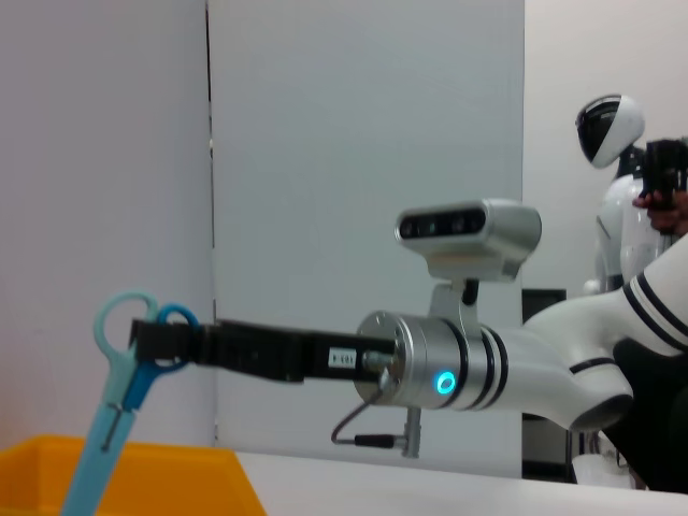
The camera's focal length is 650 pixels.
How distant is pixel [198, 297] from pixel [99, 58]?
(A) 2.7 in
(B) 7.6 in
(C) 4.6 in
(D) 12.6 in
(D) 12.6 in

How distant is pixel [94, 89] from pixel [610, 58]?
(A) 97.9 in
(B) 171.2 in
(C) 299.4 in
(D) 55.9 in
(A) 97.9 in

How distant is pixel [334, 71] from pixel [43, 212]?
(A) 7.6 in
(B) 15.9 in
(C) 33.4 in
(B) 15.9 in

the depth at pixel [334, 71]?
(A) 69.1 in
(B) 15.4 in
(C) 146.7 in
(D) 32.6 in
(D) 32.6 in

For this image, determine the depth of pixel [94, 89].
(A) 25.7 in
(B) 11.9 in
(A) 25.7 in

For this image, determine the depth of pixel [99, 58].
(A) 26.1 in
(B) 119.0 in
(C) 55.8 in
(A) 26.1 in

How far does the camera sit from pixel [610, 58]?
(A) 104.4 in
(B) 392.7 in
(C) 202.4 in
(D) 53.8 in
(A) 104.4 in

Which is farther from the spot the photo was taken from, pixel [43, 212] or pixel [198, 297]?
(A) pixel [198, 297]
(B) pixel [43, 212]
(A) pixel [198, 297]

